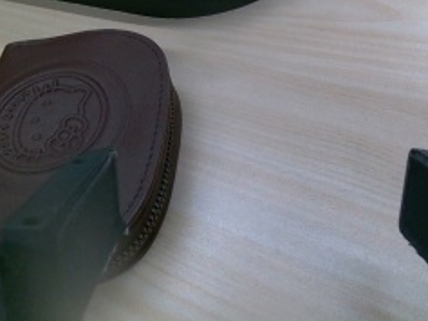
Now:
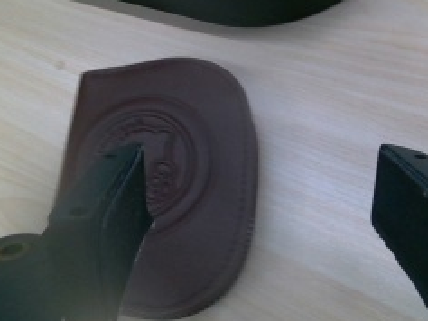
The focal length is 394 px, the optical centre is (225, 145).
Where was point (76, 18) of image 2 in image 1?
[16, 16]
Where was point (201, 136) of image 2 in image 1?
[116, 93]
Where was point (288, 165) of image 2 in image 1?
[210, 133]
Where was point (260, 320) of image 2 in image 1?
[172, 286]
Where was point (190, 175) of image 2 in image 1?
[101, 128]
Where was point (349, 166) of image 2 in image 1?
[271, 132]
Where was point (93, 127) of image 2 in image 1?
[7, 90]
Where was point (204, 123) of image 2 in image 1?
[121, 82]
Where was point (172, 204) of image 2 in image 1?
[78, 155]
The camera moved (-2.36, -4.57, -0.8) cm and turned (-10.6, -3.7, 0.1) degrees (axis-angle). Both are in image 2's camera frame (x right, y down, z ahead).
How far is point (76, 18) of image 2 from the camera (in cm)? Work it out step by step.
In image 1: (16, 16)
Lens distortion: small
Corrected for the turn = (16, 16) rotated by (10.6, 3.7, -0.1) degrees = (32, -65)
Disparity in y = -65 - 18 = -83 px
Pixels from centre = -65 - 145 = -210 px
Depth = (focal length * move down - pixels from centre * move ahead) / disparity = (394 * (-4.57) - (-210) * (-0.8)) / (-83) = (-1800.58 - 168) / (-83) = -1968.58 / (-83) = 23.7 cm
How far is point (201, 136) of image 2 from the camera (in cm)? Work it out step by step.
In image 1: (116, 93)
Lens distortion: small
Corrected for the turn = (116, 93) rotated by (10.6, 3.7, -0.1) degrees = (139, 18)
Disparity in y = 18 - 136 = -118 px
Pixels from centre = 18 - 145 = -127 px
Depth = (focal length * move down - pixels from centre * move ahead) / disparity = (394 * (-4.57) - (-127) * (-0.8)) / (-118) = (-1800.58 - 101.6) / (-118) = -1902.18 / (-118) = 16.1 cm
